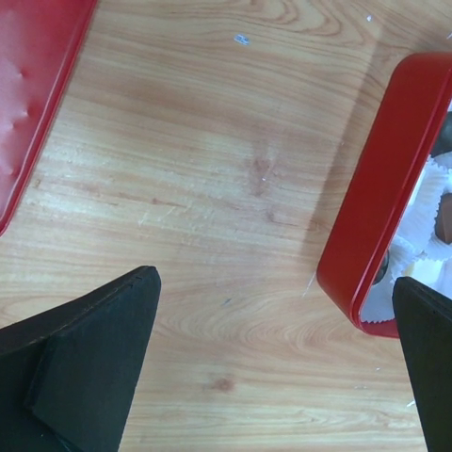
* **range to the box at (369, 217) from gripper tips:** 129 millimetres
